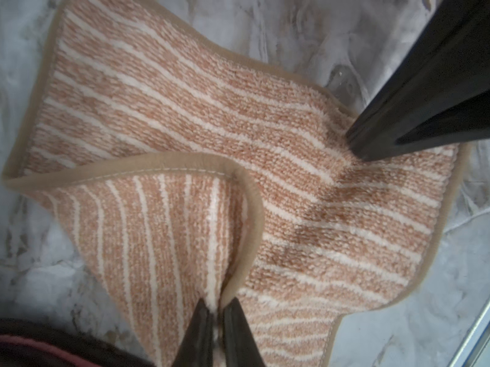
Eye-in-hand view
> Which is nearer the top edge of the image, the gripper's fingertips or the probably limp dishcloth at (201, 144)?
The probably limp dishcloth at (201, 144)
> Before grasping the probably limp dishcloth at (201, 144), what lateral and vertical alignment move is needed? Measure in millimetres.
Left: 11 mm, up: 55 mm
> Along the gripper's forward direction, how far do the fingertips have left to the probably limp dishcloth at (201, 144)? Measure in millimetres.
53 mm
